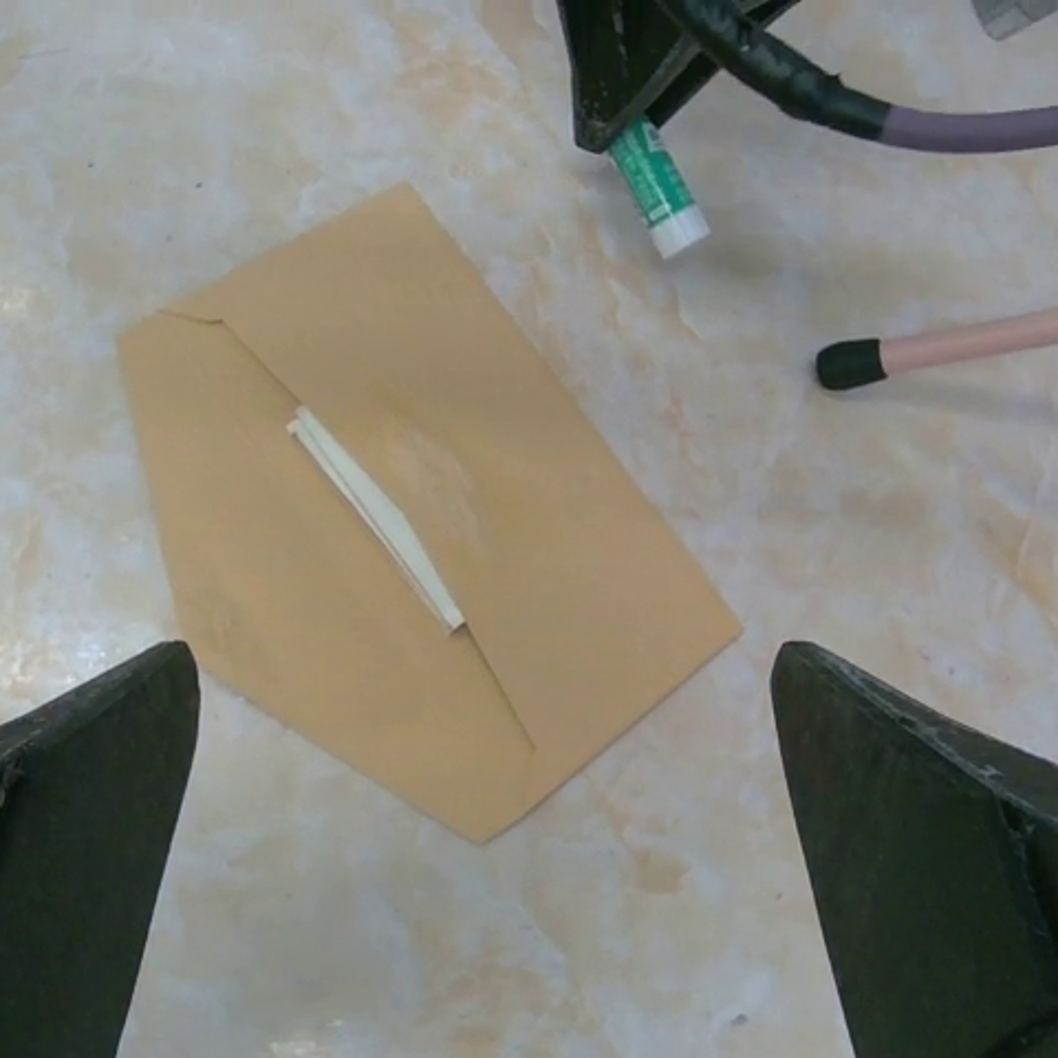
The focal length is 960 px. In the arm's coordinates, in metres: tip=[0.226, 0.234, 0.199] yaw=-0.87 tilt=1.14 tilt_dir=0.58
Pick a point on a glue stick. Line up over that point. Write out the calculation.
Glue stick: pixel (664, 199)
Spot straight below the gripper: (358, 731)
Error right in the picture ≈ 0.096 m
Error up in the picture ≈ 0.186 m
Picture right, in the arm's axes = (cos(yaw), sin(yaw)) = (cos(-0.87), sin(-0.87)) = (0.645, -0.764)
Picture up, in the arm's axes = (-sin(yaw), cos(yaw)) = (0.764, 0.645)
Move = error right × picture right + error up × picture up = 0.096 × (0.645, -0.764) + 0.186 × (0.764, 0.645) = (0.204, 0.047) m
Goal = tip + move = (0.226, 0.234) + (0.204, 0.047) = (0.430, 0.281) m
Distance to move = √(0.204² + 0.047²) = 0.209 m
Lined up before the move (within 0.02 m)? 0.209 ≥ 0.02, so no
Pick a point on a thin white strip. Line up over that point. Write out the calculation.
Thin white strip: pixel (333, 457)
Spot straight below the gripper: (358, 731)
Error right in the picture ≈ -0.012 m
Error up in the picture ≈ 0.097 m
Picture right, in the arm's axes = (cos(yaw), sin(yaw)) = (cos(-0.87), sin(-0.87)) = (0.645, -0.764)
Picture up, in the arm's axes = (-sin(yaw), cos(yaw)) = (0.764, 0.645)
Move = error right × picture right + error up × picture up = -0.012 × (0.645, -0.764) + 0.097 × (0.764, 0.645) = (0.066, 0.072) m
Goal = tip + move = (0.226, 0.234) + (0.066, 0.072) = (0.292, 0.306) m
Distance to move = √(0.066² + 0.072²) = 0.098 m
Lined up before the move (within 0.02 m)? 0.098 ≥ 0.02, so no
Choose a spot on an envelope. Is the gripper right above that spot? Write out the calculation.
Envelope: pixel (358, 331)
Spot straight below the gripper: (358, 731)
Error right in the picture ≈ -0.006 m
Error up in the picture ≈ 0.148 m
Picture right, in the arm's axes = (cos(yaw), sin(yaw)) = (cos(-0.87), sin(-0.87)) = (0.645, -0.764)
Picture up, in the arm's axes = (-sin(yaw), cos(yaw)) = (0.764, 0.645)
Move = error right × picture right + error up × picture up = -0.006 × (0.645, -0.764) + 0.148 × (0.764, 0.645) = (0.109, 0.100) m
Goal = tip + move = (0.226, 0.234) + (0.109, 0.100) = (0.335, 0.334) m
Distance to move = √(0.109² + 0.100²) = 0.148 m
Lined up (within 0.02 m)? 0.148 ≥ 0.02, so no
